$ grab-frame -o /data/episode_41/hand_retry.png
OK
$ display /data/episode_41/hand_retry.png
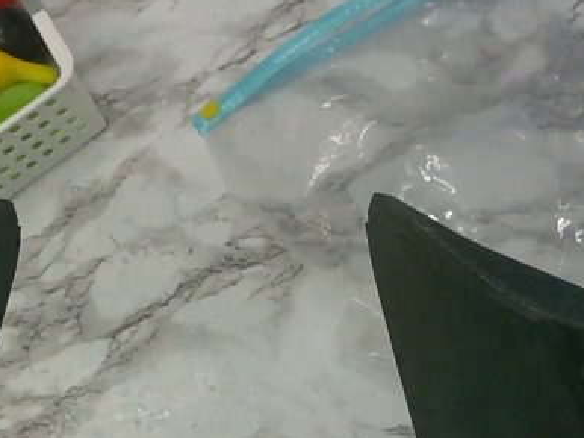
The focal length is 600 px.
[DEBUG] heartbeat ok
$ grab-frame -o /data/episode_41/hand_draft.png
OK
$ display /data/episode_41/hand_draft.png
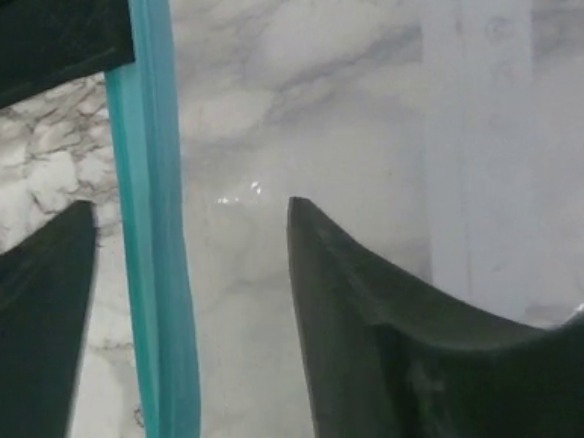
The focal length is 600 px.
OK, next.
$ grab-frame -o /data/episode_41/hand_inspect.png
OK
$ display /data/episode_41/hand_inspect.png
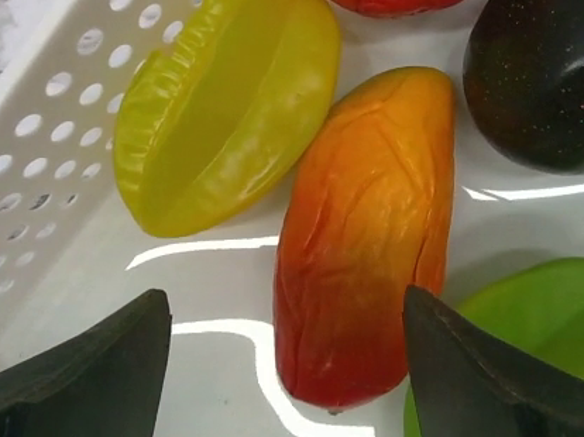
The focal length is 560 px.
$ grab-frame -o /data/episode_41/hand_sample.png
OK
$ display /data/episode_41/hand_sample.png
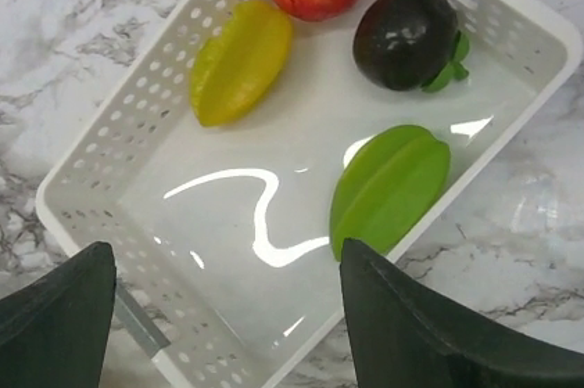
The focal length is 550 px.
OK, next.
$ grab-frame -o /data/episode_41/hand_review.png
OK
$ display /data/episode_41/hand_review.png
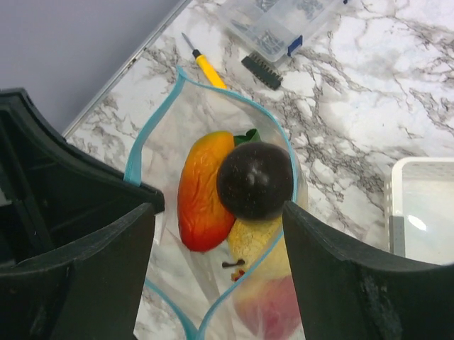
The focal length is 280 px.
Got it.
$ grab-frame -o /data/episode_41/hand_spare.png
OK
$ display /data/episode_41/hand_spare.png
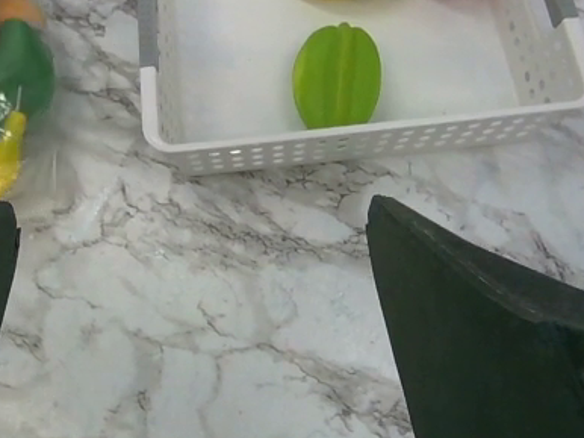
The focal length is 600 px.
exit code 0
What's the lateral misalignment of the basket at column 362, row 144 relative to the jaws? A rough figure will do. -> right 11 cm
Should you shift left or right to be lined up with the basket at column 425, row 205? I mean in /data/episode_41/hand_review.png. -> right
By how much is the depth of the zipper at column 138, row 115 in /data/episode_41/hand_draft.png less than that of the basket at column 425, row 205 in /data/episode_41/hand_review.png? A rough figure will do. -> 21 cm
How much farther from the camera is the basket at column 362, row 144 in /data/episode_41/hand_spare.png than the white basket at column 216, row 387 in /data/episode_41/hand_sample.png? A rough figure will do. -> 7 cm
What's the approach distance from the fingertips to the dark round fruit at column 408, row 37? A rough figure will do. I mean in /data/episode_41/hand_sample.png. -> 19 cm
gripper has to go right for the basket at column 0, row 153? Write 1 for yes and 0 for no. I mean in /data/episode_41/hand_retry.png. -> 0
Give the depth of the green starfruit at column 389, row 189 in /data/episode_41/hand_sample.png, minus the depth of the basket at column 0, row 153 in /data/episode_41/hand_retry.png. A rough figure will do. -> -7 cm
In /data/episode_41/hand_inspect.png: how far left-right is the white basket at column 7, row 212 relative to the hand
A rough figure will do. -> left 9 cm
